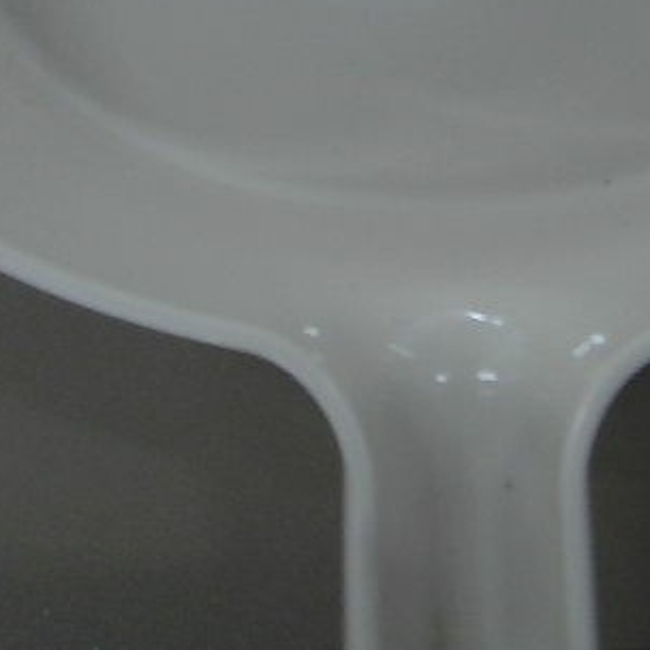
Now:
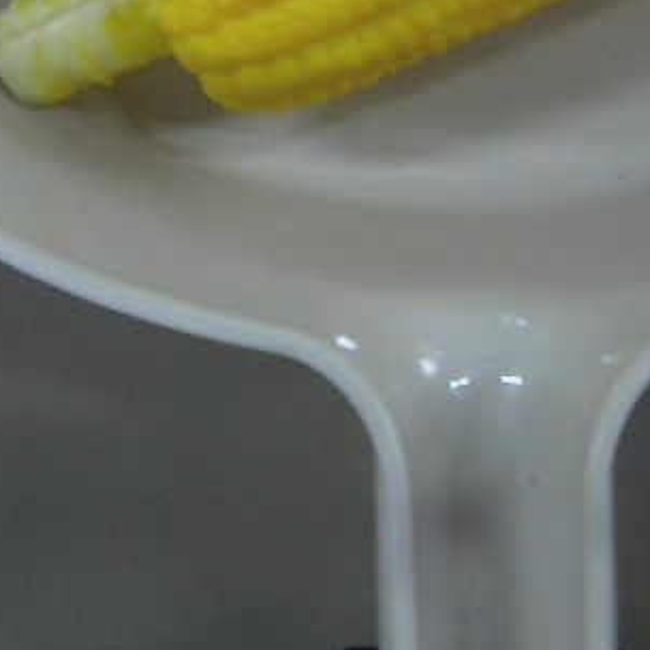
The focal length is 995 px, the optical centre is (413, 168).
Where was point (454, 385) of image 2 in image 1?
moved
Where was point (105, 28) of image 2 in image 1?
out of view
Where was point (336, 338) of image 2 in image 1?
moved
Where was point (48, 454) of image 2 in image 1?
out of view
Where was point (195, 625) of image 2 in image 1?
out of view
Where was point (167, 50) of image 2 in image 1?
out of view
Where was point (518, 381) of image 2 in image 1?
moved
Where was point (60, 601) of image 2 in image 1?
out of view
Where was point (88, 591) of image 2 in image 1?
out of view
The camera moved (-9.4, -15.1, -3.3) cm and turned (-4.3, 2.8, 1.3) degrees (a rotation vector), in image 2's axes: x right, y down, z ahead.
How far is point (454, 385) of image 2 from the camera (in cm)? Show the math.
Match in image 1: it moved, so can't triangulate
Depth by eye ≈ 13.9 cm
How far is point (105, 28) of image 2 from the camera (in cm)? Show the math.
Match in image 1: out of view, so can't triangulate
Depth by eye ≈ 14.8 cm
